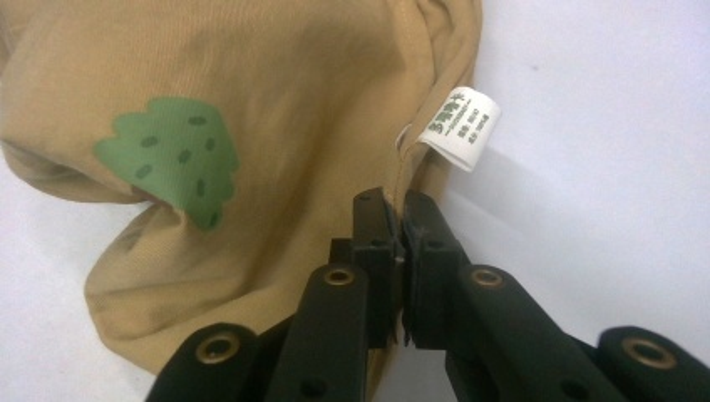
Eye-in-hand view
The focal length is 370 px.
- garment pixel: (x=293, y=101)
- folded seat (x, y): Folded seat not visible
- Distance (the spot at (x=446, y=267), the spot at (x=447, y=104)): 4.2 cm
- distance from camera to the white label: 8.9 cm
